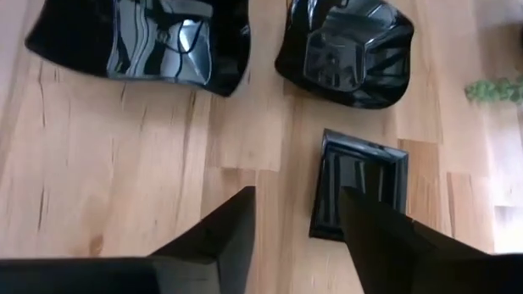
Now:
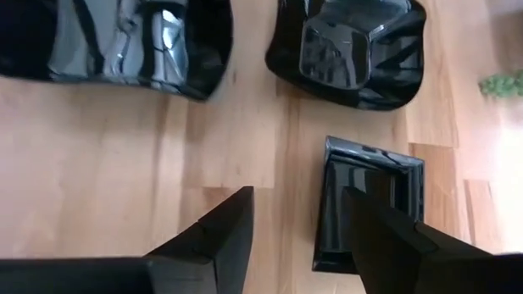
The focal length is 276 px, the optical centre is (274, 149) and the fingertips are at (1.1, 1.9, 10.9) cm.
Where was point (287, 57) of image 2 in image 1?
[293, 63]
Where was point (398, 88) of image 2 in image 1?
[385, 90]
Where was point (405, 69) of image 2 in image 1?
[388, 75]
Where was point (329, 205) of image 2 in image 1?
[324, 188]
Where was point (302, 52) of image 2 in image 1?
[306, 60]
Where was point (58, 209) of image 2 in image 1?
[110, 180]
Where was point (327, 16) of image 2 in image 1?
[327, 30]
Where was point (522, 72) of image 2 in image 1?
[503, 80]
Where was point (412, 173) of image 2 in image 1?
[398, 163]
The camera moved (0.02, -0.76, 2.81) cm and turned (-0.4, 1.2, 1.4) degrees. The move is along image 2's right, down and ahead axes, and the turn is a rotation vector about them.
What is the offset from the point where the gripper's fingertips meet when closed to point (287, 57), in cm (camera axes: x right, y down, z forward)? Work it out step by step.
In image 1: (293, 63)
Lens distortion: small
With the camera's turn undone = (293, 63) rotated by (0.4, -1.2, -1.4) degrees = (285, 61)
Parallax in y = 61 - 57 = 4 px, too small to triangulate
Depth by eye: about 13.2 cm
Right of the camera = (x - centre x) * depth / focal length = (287 - 274) * 13.2 / 276 = 0.6 cm
Down from the camera = (y - centre y) * depth / focal length = (57 - 149) * 13.2 / 276 = -4.4 cm
Offset = (right, down, depth) - fingertips = (0.6, -4.4, 13.2) - (1.1, 1.9, 10.9) = (-0.5, -6.3, 2.3) cm
Is that point where the fingertips would close? no
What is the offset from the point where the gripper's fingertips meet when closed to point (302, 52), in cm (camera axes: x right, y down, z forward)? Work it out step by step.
In image 1: (306, 60)
Lens distortion: small
With the camera's turn undone = (306, 60) rotated by (0.4, -1.2, -1.4) degrees = (298, 57)
Parallax in y = 57 - 52 = 5 px, too small to triangulate
Depth by eye: about 13.6 cm
Right of the camera = (x - centre x) * depth / focal length = (302 - 274) * 13.6 / 276 = 1.4 cm
Down from the camera = (y - centre y) * depth / focal length = (52 - 149) * 13.6 / 276 = -4.8 cm
Offset = (right, down, depth) - fingertips = (1.4, -4.8, 13.6) - (1.1, 1.9, 10.9) = (0.3, -6.7, 2.7) cm
Is that point where the fingertips would close? no
